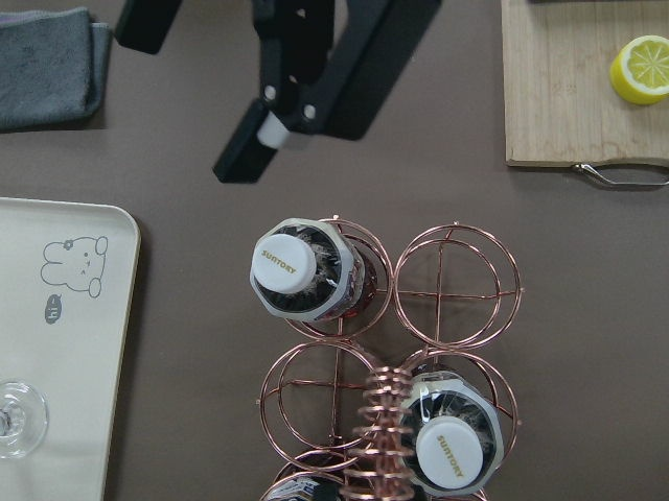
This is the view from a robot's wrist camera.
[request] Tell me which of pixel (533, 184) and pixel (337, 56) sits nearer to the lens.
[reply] pixel (337, 56)
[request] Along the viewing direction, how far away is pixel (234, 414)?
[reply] about 0.446 meters
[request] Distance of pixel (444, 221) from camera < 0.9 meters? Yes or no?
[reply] yes
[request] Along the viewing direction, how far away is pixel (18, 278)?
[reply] about 0.474 meters
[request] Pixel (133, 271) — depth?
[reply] about 0.461 meters
